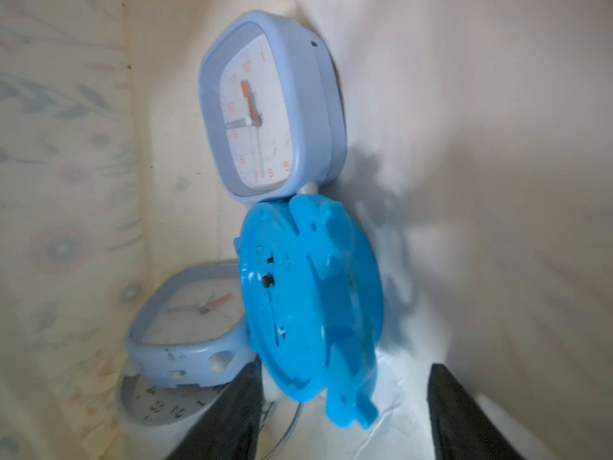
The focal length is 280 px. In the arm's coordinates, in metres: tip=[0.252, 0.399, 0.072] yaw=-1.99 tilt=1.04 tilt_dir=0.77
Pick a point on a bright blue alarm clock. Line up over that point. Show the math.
Bright blue alarm clock: at (269, 93)
Going straight down, the gripper lands at: (443, 338)
Error right in the image ≈ -0.080 m
Error up in the image ≈ 0.107 m
Image right, in the arm's axes = (cos(yaw), sin(yaw)) = (cos(-1.99), sin(-1.99)) = (-0.407, -0.913)
Image up, in the arm's axes = (-sin(yaw), cos(yaw)) = (0.913, -0.407)
Move = error right × image right + error up × image up = -0.080 × (-0.407, -0.913) + 0.107 × (0.913, -0.407) = (0.130, 0.029) m
Goal = tip + move = (0.252, 0.399) + (0.130, 0.029) = (0.382, 0.428) m
Distance to move = √(0.130² + 0.029²) = 0.133 m
Lined up before moving (within 0.02 m)? 0.133 ≥ 0.02, so no
